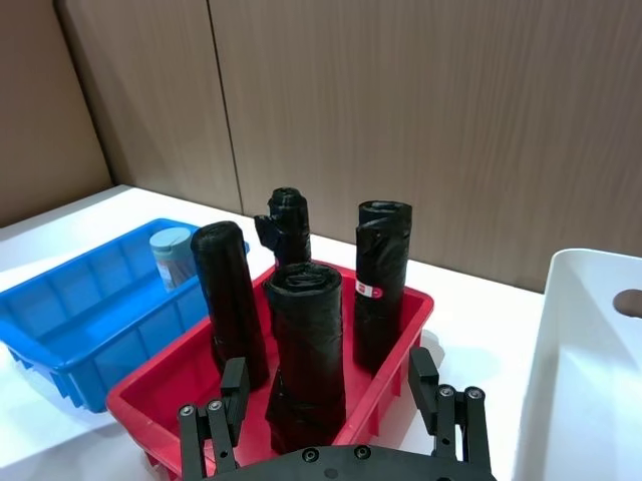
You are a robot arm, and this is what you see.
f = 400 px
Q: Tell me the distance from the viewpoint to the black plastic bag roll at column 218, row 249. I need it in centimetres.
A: About 30.3 cm
